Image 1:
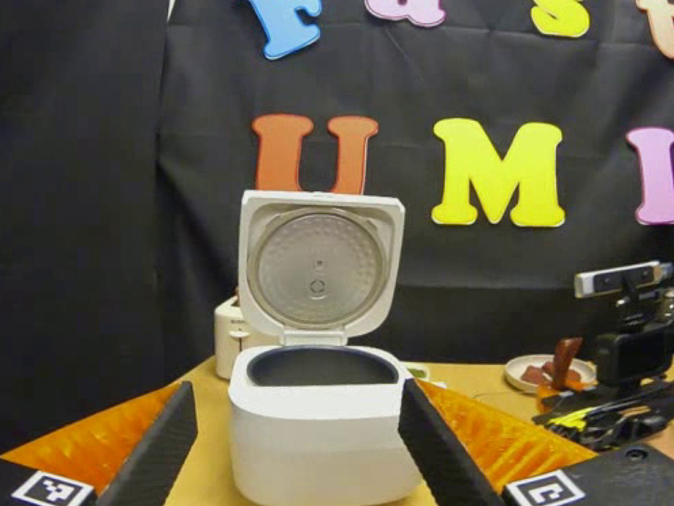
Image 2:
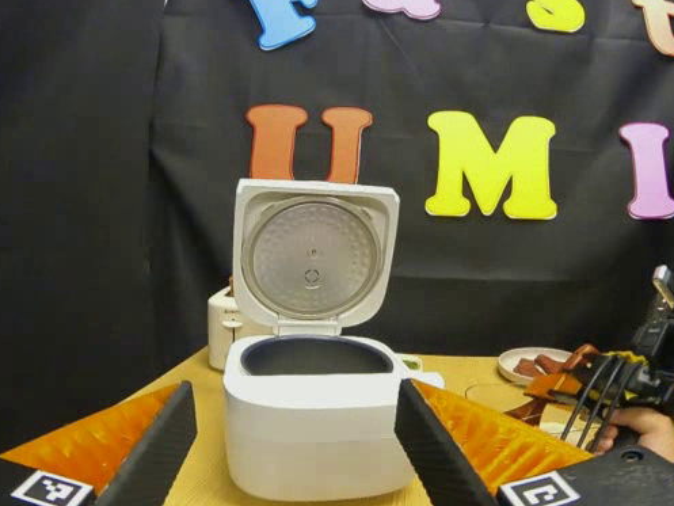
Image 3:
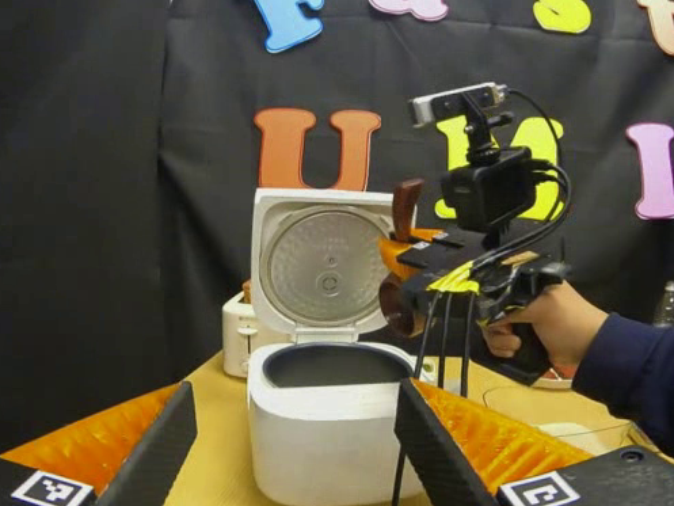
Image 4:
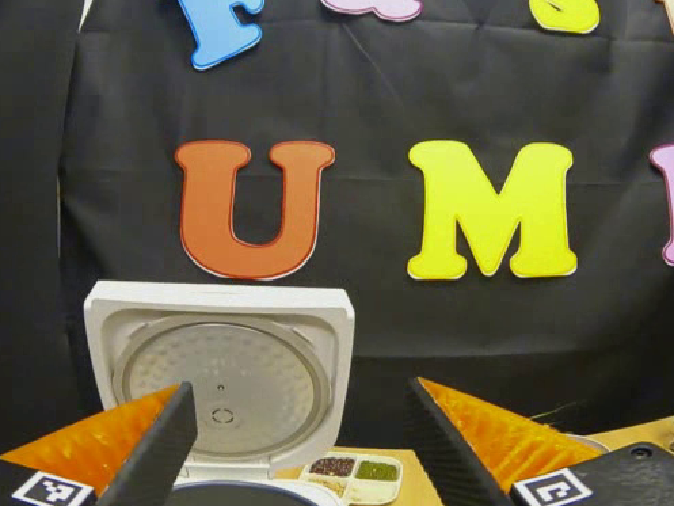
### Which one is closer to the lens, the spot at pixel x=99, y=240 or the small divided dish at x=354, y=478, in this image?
The small divided dish at x=354, y=478

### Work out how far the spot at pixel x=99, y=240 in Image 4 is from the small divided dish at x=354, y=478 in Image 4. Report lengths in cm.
68.8 centimeters

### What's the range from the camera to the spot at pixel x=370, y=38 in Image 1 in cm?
99.5 centimeters

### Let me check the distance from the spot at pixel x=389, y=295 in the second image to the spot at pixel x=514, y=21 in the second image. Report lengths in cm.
88.8 centimeters

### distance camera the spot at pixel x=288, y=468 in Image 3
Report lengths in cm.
37.2 centimeters

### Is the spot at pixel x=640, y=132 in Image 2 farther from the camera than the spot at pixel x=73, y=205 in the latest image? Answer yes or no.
Yes

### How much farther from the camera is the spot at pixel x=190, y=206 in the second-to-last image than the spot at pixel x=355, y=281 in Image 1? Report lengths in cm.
41.9 centimeters

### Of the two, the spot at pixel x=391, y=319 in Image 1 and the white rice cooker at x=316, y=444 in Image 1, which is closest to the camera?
The white rice cooker at x=316, y=444 in Image 1

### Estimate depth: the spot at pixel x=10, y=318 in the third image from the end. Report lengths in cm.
67.9 centimeters

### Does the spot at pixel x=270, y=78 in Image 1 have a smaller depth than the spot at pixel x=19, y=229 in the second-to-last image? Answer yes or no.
No

